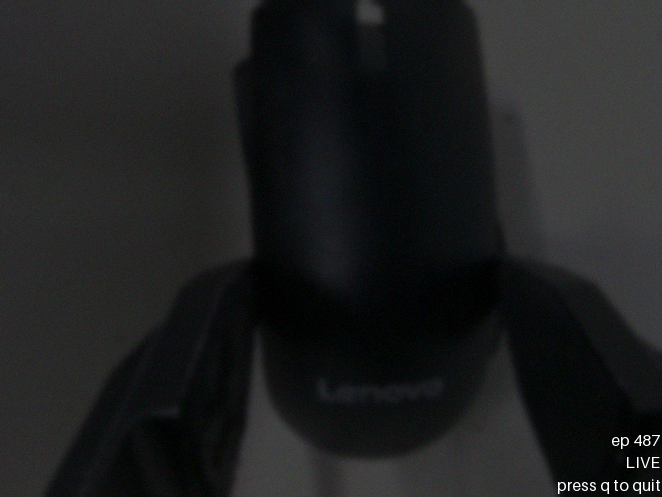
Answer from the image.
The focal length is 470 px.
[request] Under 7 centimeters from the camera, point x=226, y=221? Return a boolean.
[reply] False
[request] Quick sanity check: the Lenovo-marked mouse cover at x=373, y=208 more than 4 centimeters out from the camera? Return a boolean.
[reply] True
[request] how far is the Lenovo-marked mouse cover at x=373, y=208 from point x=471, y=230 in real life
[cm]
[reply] Approx. 2.1 centimeters.
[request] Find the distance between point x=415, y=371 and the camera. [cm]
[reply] Approx. 8.8 centimeters.
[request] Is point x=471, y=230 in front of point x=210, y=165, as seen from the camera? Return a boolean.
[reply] True
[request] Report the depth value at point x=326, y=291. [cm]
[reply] Approx. 8.8 centimeters.
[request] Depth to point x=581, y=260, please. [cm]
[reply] Approx. 13.1 centimeters.
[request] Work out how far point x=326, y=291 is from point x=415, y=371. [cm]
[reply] Approx. 2.2 centimeters.
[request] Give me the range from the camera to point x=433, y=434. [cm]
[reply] Approx. 9.5 centimeters.
